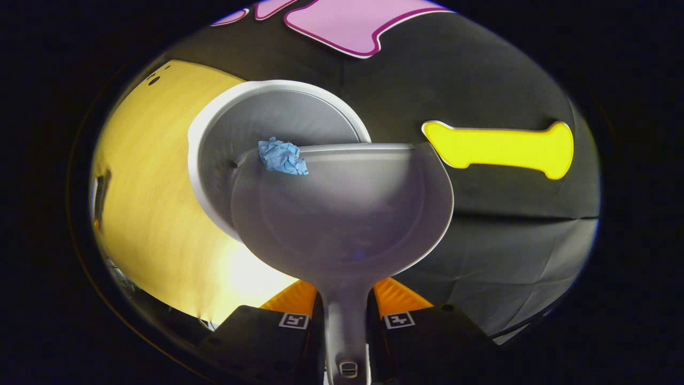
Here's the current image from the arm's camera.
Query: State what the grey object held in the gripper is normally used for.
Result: Collecting swept-up dirt and debris
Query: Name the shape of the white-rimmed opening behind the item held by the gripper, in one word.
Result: Round
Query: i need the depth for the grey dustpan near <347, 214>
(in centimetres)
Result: 17.1 cm
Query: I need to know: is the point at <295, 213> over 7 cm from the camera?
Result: Yes
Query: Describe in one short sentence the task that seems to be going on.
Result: A crumpled piece of blue material is being tipped from a dustpan into a round container.
